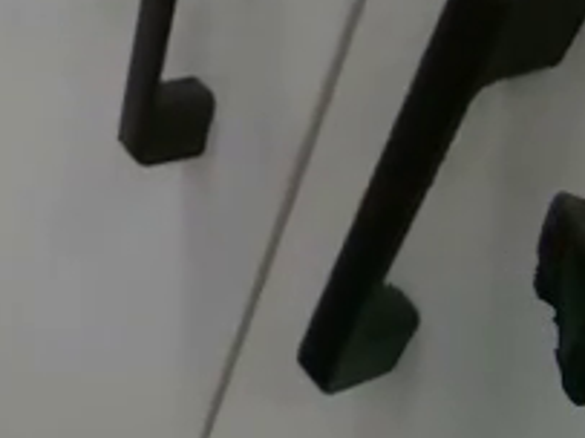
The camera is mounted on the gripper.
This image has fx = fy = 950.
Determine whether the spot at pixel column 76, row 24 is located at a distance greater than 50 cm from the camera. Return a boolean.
False

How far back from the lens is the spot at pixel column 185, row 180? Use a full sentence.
In this image, the depth of the spot at pixel column 185, row 180 is roughly 26.1 cm.

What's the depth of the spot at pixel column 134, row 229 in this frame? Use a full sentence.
The camera is separated from the spot at pixel column 134, row 229 by 29.5 cm.

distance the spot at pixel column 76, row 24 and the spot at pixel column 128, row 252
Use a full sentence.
The vector from the spot at pixel column 76, row 24 to the spot at pixel column 128, row 252 has a length of 7.5 cm.

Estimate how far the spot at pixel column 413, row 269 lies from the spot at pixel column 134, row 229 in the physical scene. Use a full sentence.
The spot at pixel column 134, row 229 and the spot at pixel column 413, row 269 are 11.8 cm apart.

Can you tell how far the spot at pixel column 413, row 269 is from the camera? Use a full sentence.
The spot at pixel column 413, row 269 lies at roughly 20.4 cm from the camera.

